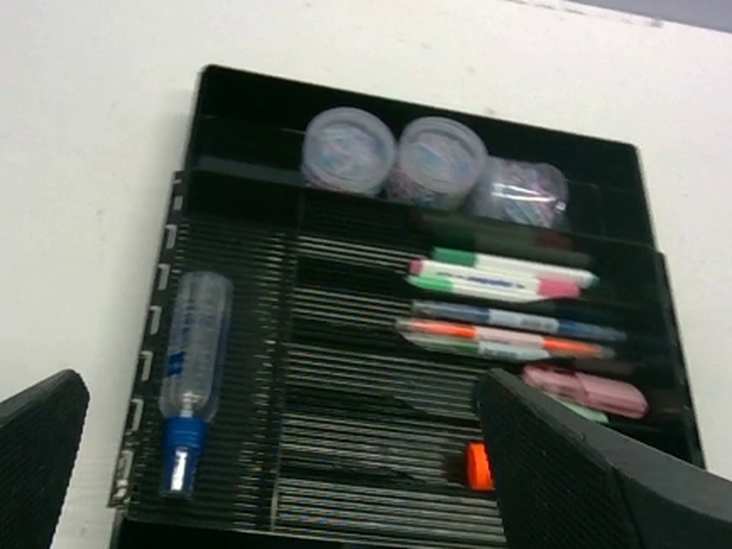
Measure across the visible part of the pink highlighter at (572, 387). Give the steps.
True size ≈ 8.4 cm
Edges: (523, 376), (646, 405)
Apparent size = √((646 - 523)² + (405 - 376)²) = 126 px
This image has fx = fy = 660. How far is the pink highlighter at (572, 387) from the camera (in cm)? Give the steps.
Distance = focal length × true size / apparent size = 660 × 8.4 / 126 = 44.0 cm
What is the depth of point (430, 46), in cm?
56.5
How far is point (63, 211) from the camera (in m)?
0.432
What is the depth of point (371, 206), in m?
0.431
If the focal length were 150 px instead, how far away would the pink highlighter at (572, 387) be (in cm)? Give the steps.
Distance = focal length × true size / apparent size = 150 × 8.4 / 126 = 10.0 cm
